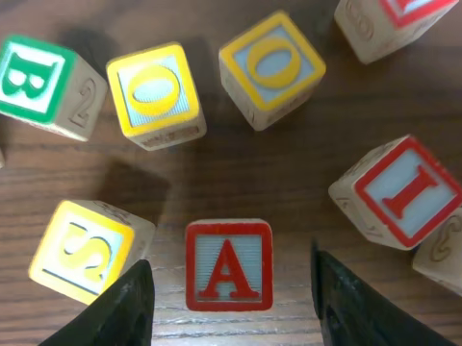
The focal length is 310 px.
**Approaching the yellow-topped block at (161, 115) to sweep it apart from the yellow block at (86, 244): come at it from the right or left, in camera terms?**
left

**Once the photo is flipped top to bottom, which side of the frame holds the yellow-topped block at (161, 115), left or right?**
left

**Is the yellow block at (86, 244)'s center x pixel coordinate greater than the red-edged block at (229, 244)'s?**
no

